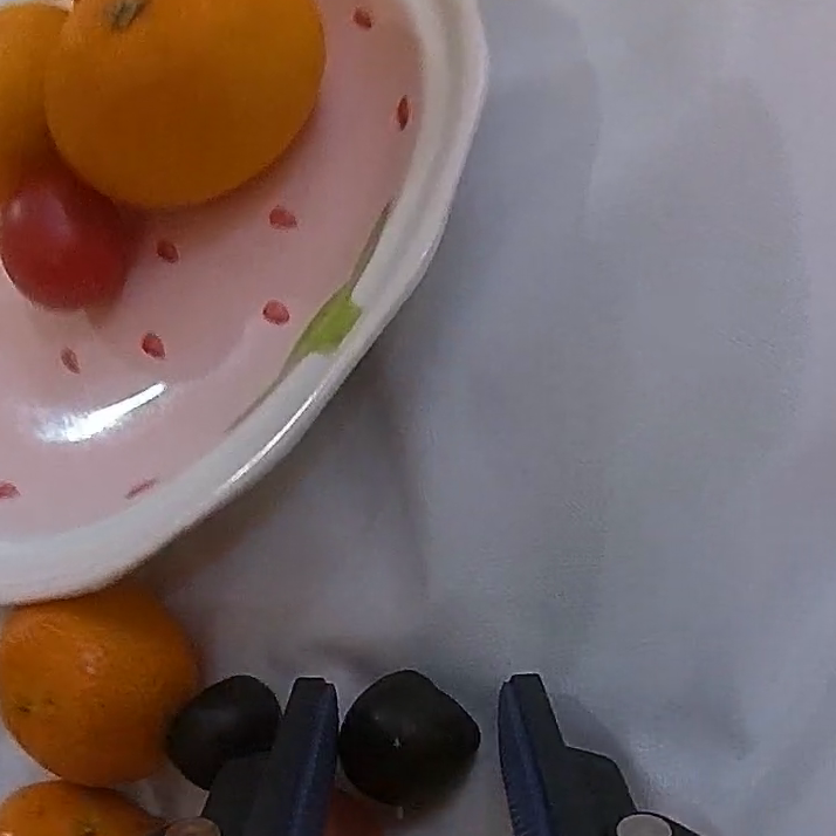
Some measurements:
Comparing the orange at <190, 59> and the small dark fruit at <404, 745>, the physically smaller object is the small dark fruit.
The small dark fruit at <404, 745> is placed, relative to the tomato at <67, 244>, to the right in this shot.
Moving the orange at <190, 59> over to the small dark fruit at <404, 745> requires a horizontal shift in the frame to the right.
